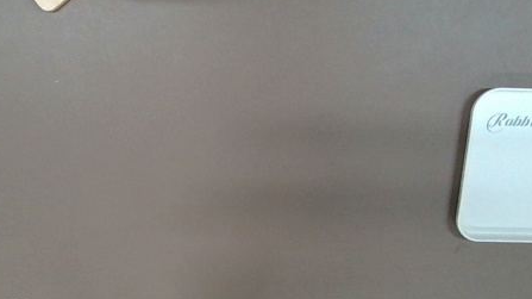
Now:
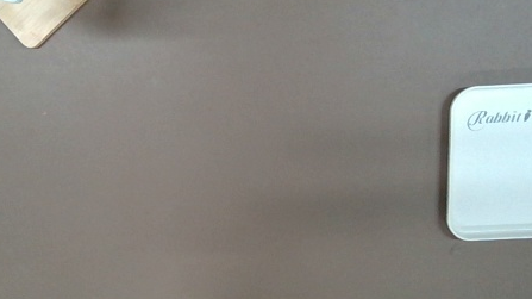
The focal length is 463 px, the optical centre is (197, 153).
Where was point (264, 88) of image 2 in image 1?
[287, 73]
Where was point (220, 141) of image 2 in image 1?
[237, 123]
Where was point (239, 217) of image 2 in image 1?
[250, 202]
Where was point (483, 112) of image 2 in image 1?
[504, 115]
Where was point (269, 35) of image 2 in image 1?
[297, 18]
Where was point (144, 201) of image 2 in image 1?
[154, 180]
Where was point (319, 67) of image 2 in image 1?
[345, 55]
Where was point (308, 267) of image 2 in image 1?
[314, 257]
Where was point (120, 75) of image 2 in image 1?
[140, 47]
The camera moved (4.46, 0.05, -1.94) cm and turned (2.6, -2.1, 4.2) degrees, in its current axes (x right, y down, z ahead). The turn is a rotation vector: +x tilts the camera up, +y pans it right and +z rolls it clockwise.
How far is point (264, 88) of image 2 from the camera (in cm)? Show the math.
In image 1: (287, 73)
Lens distortion: small
Without the rotation = (287, 73) rotated by (-2.6, 2.1, -4.2) degrees = (299, 87)
Disparity in x = 299 - 264 = 35 px
Pixels from centre = 299 - 197 = 102 px
Depth = (focal length * move right - pixels from centre * move ahead) / disparity = (463 * 4.46 - 102 * (-1.94)) / 35 = (2064.98 - (-197.88)) / 35 = 2262.86 / 35 = 64.7 cm
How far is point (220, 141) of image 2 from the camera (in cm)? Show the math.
In image 1: (237, 123)
Lens distortion: small
Without the rotation = (237, 123) rotated by (-2.6, 2.1, -4.2) degrees = (253, 140)
Disparity in x = 253 - 220 = 33 px
Pixels from centre = 253 - 197 = 56 px
Depth = (focal length * move right - pixels from centre * move ahead) / disparity = (463 * 4.46 - 56 * (-1.94)) / 33 = (2064.98 - (-108.64)) / 33 = 2173.62 / 33 = 65.9 cm
